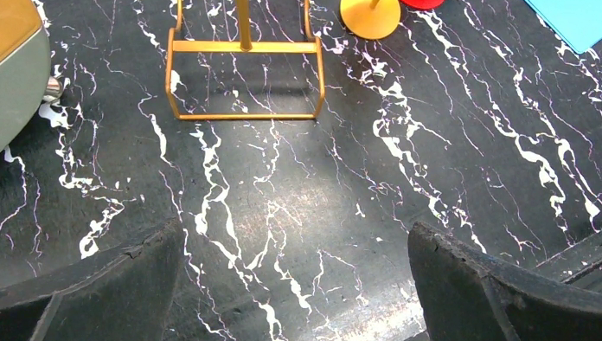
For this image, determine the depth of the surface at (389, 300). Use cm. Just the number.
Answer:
36.2
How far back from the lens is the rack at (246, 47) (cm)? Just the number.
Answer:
37.4
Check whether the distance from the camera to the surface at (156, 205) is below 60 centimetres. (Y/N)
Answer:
Y
